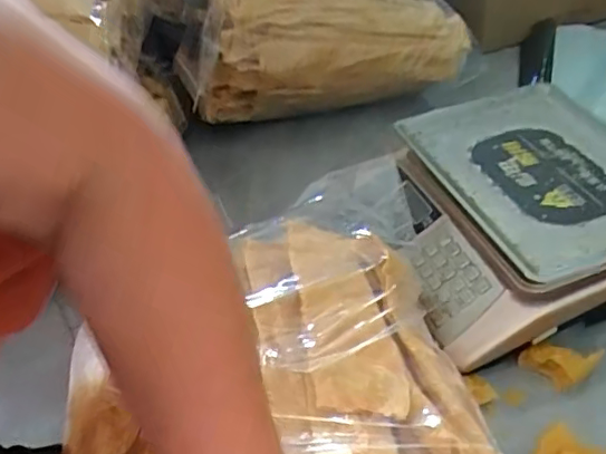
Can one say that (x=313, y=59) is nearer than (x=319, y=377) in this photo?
No

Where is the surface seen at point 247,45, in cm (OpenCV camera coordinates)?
(-8.4, -27.3, 97.5)

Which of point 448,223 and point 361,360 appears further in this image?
point 448,223

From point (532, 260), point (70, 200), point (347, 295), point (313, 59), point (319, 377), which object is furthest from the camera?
point (313, 59)

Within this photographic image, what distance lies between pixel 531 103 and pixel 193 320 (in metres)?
0.71

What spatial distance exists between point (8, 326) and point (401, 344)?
1.084ft

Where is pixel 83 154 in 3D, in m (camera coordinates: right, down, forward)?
(-0.096, -0.032, 0.281)

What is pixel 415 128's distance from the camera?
0.90 m

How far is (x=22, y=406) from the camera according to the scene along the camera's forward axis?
0.82 meters

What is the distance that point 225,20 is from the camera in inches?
38.58

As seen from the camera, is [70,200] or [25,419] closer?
[70,200]

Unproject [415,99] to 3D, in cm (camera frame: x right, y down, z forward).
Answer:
(18.4, -20.6, 104.4)

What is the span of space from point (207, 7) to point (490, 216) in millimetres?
576

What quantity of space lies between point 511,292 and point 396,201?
0.19 meters

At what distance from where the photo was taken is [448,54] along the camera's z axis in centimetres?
102.8

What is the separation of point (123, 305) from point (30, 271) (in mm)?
69

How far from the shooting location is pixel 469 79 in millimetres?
1084

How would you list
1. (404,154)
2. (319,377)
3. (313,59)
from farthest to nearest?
(313,59) > (404,154) > (319,377)

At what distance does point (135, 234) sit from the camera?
29.7 cm

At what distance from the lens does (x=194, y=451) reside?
29.1cm

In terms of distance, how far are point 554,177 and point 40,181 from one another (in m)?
0.63

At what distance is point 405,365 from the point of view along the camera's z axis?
1.771ft

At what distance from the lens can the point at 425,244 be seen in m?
0.76
